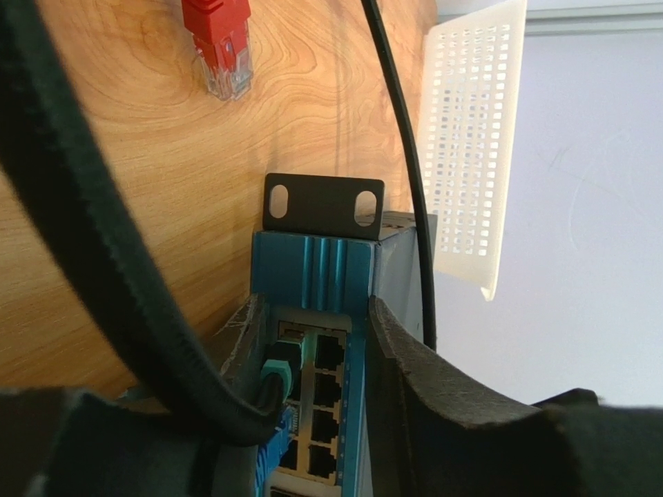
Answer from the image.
Input: Horizontally speaking, is the red plug at 225,39 between the port at 329,349 and the left edge of the image?
Output: Yes
Input: For a narrow frame that holds only half the photo, left or right, which half should go in so the red plug at 225,39 is excluded?
Output: Right
